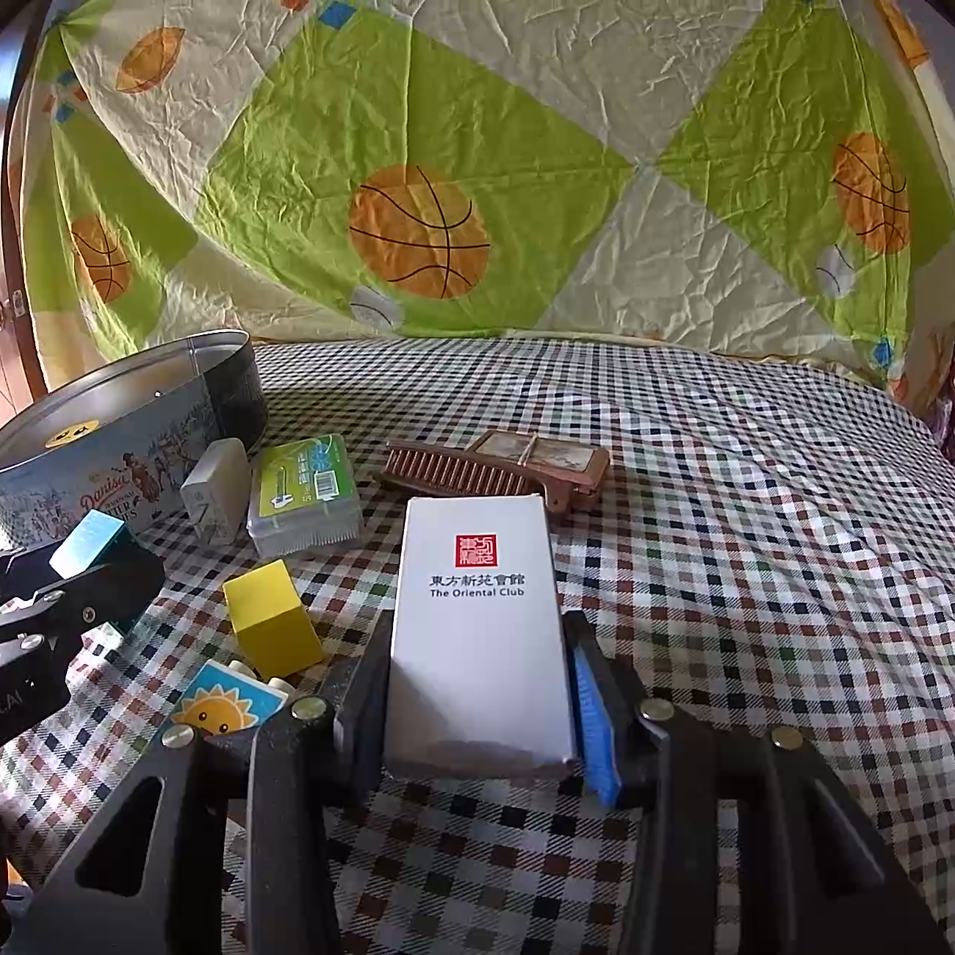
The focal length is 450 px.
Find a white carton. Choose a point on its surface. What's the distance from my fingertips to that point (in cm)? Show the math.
Where the fingertips would meet: at (483, 630), depth: about 12.9 cm
White carton: at (480, 701), depth: about 9.0 cm
Forward = object depth - fingertip depth = 9.0 - 12.9 = -3.9 cm
Right of the fingertips: about -0.1 cm
Down from the fingertips: about 0.5 cm
Straight-line distance = sqrt(forward^2 + right^2 + down^2) = sqrt((-3.9)^2 + (-0.1)^2 + 0.5^2) = 3.9 cm
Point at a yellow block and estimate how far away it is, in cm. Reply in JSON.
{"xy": [272, 624], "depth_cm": 12.7}
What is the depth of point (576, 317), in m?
0.461
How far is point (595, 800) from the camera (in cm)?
10.3
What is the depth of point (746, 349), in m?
0.431
